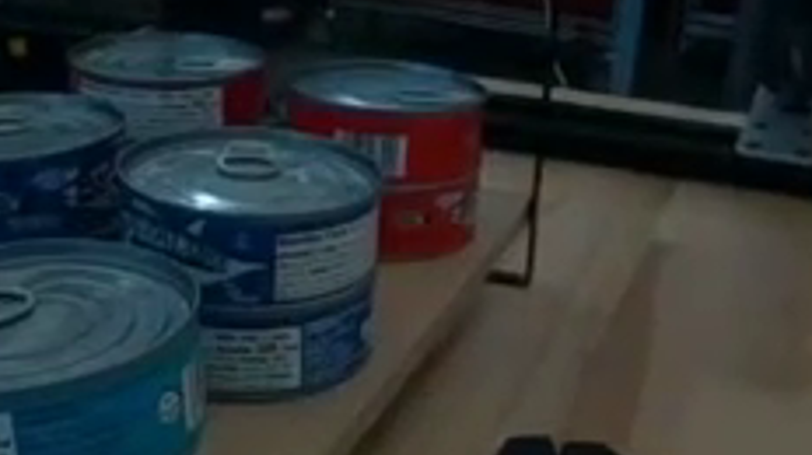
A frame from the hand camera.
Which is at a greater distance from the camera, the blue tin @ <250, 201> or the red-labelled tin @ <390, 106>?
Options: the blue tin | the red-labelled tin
the red-labelled tin
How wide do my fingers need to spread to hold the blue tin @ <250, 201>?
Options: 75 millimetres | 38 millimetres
75 millimetres
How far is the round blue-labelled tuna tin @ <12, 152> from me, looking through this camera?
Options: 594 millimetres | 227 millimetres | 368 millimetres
368 millimetres
